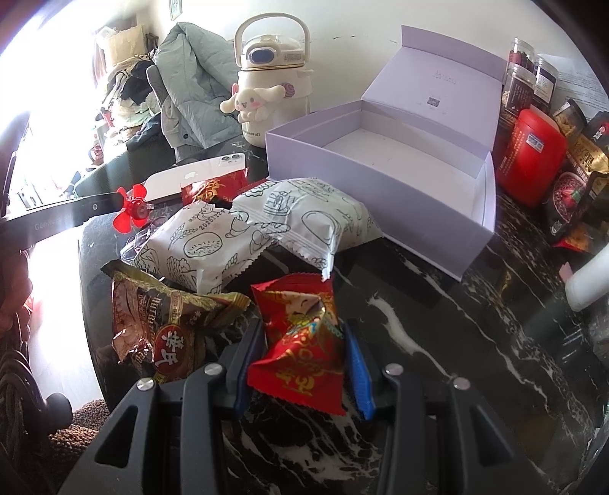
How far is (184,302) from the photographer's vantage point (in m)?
0.110

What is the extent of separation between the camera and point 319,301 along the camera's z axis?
0.108 meters

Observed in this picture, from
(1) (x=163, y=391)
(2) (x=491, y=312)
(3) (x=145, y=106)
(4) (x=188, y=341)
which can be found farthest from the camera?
(3) (x=145, y=106)

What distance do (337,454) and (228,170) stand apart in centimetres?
29.6

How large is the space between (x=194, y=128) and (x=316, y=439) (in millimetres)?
803

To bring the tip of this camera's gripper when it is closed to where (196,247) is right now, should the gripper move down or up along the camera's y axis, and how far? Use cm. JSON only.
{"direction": "up", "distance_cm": 4.7}

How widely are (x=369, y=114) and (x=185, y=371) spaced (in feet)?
1.363

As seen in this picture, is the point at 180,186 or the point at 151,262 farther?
the point at 180,186

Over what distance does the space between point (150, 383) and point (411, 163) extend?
35.3cm

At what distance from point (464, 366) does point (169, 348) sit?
19.2cm

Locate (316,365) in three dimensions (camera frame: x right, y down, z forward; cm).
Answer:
(0.6, 4.3, 9.3)

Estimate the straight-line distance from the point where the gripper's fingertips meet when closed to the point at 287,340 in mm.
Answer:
33

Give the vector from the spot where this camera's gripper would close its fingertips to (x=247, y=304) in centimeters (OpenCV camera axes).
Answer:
(-3.2, -1.4, 0.0)

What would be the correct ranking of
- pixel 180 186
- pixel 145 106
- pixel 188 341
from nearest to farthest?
pixel 188 341
pixel 180 186
pixel 145 106

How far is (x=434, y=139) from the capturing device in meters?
0.282

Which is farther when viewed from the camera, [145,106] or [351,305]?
[145,106]

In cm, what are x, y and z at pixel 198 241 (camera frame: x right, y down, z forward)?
(-6.9, -1.4, 14.4)

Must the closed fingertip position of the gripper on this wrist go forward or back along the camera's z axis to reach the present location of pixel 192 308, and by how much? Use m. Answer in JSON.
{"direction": "back", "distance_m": 0.019}

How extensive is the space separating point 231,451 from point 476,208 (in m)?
0.323

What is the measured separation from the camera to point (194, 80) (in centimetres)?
52.4

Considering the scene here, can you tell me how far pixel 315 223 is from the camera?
0.431 ft

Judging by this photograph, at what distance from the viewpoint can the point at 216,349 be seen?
14.3 cm

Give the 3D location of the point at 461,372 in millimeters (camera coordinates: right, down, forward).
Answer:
(115, 78, 127)

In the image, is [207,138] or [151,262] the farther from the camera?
[207,138]

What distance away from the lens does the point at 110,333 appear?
0.471ft

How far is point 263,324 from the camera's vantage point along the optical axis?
0.109m

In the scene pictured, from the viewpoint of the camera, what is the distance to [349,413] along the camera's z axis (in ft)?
0.389
